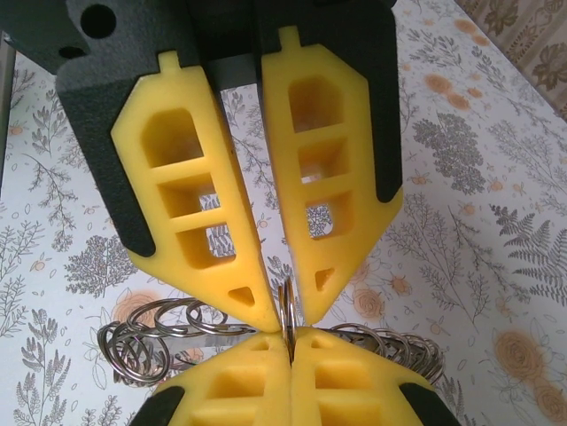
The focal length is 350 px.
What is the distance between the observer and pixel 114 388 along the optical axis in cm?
26.3

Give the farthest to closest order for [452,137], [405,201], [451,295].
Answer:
[452,137] > [405,201] > [451,295]

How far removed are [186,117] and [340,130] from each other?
32 mm

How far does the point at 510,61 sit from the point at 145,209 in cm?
68.7

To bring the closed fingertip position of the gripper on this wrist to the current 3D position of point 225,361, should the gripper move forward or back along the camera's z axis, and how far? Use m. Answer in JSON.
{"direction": "back", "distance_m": 0.021}

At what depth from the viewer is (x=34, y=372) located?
262 millimetres

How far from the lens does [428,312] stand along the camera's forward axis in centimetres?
32.2

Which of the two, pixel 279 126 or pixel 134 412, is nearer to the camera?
pixel 279 126

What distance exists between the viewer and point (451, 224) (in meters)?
0.38

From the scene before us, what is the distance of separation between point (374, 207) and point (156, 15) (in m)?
0.06

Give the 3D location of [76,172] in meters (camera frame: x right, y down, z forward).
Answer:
(-0.217, -0.042, 0.356)

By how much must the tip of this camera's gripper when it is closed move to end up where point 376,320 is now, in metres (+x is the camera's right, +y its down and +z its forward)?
(0.081, 0.062, 0.220)

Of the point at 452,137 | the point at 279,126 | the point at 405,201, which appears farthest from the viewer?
the point at 452,137

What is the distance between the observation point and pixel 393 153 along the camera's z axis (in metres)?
0.07

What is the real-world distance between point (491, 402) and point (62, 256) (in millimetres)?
395

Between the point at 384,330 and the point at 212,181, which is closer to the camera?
the point at 212,181

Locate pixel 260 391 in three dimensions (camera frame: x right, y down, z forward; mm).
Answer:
(-5, 37, 72)

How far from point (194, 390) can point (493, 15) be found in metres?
0.77

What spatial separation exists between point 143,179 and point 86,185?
12.99 inches

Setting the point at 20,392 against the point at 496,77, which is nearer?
the point at 20,392

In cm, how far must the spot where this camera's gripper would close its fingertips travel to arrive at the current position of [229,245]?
24.6

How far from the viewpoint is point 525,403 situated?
11.46 inches

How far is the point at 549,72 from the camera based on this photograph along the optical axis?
0.53 meters

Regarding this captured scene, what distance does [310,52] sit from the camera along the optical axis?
2.62 inches

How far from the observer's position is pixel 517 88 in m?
0.52

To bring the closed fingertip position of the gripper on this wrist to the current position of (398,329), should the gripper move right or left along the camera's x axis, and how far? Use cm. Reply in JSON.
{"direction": "right", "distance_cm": 10.0}

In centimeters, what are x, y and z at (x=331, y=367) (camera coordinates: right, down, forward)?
(0.9, 3.2, 7.0)
